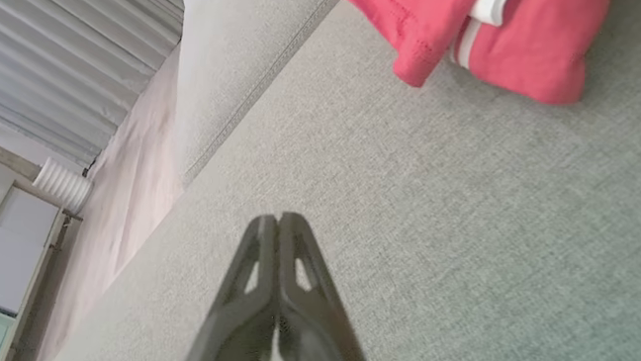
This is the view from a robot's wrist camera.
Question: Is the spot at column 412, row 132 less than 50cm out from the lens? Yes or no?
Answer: Yes.

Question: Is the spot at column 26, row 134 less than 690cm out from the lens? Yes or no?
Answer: Yes.

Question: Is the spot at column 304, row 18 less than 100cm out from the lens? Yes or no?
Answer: Yes.

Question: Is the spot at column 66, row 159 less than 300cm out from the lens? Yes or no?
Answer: No.

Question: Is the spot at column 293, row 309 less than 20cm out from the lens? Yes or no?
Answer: Yes.

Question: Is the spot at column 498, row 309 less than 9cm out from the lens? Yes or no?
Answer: No.

